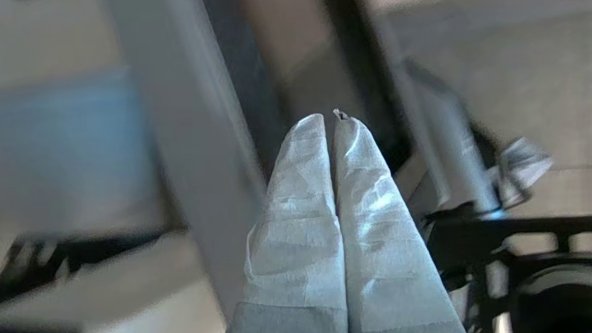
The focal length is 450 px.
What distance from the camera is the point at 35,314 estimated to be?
296mm

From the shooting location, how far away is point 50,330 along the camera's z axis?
274 mm

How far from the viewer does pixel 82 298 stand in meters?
0.32

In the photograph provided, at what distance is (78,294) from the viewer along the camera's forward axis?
331 millimetres

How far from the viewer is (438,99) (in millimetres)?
876

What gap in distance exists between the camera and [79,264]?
1.763 feet
